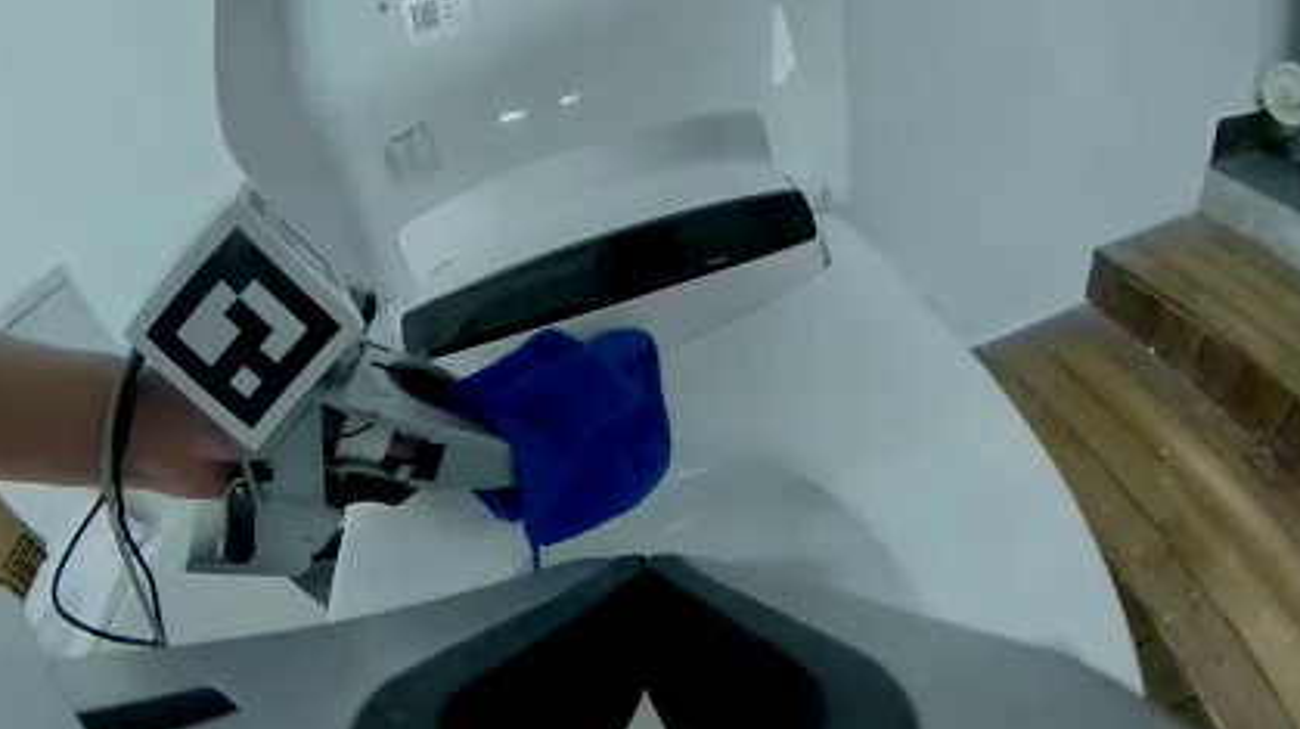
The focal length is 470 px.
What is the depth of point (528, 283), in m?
0.309
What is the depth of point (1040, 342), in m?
0.634
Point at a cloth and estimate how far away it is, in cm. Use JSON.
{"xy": [569, 429], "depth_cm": 24.0}
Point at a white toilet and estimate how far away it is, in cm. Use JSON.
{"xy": [941, 423], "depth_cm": 21.0}
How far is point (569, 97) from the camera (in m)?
0.329
